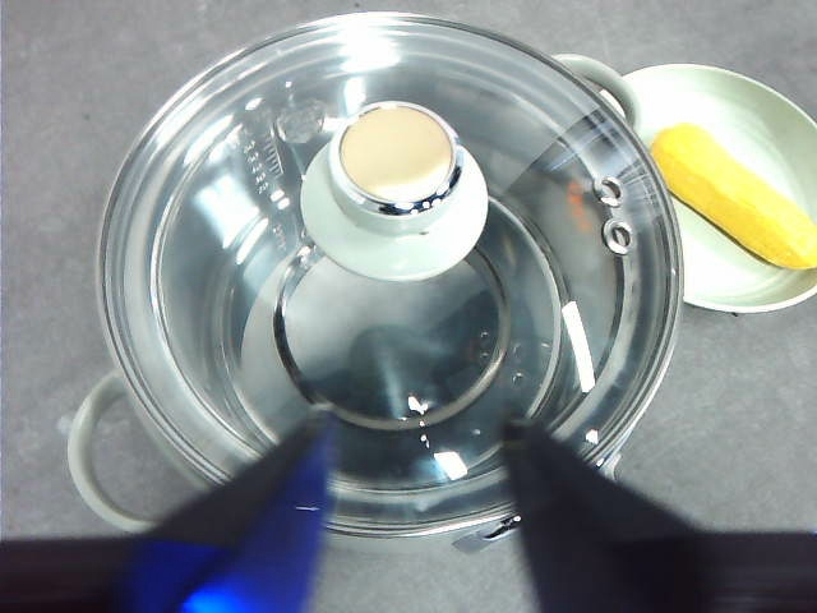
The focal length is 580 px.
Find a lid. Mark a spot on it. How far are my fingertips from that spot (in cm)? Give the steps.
Where the fingertips would meet: pixel (417, 424), depth ~ 13.3 cm
Lid: pixel (573, 256), depth ~ 29.6 cm
Ahead = object depth - fingertip depth = 29.6 - 13.3 = 16.3 cm
Right of the fingertips ~ 7.9 cm
Down from the fingertips ~ -5.3 cm
Distance = sqrt(ahead**2 + right**2 + down**2) = sqrt(16.3**2 + 7.9**2 + (-5.3)**2) = 18.9 cm
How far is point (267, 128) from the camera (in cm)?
29.8
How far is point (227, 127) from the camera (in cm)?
28.3
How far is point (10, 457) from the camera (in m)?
0.339
